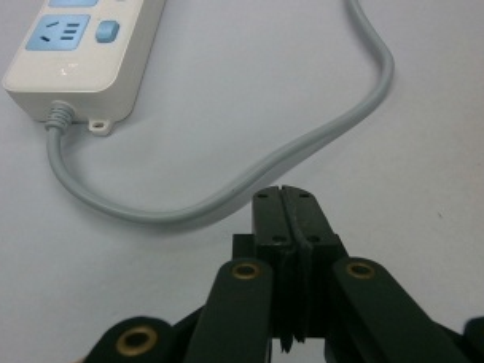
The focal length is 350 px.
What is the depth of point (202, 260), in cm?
17.5
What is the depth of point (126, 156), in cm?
20.7
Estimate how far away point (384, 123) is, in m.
0.211
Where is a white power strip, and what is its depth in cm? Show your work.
Location: (80, 59)
Edge pixels: (25, 38), (141, 72)
Size in pixels = √((141 - 25)² + (72 - 38)²) = 121 px
True size ≈ 7.4 cm
Distance from the camera = focal length × true size / size in pixels = 350 × 7.4 / 121 = 21.4 cm
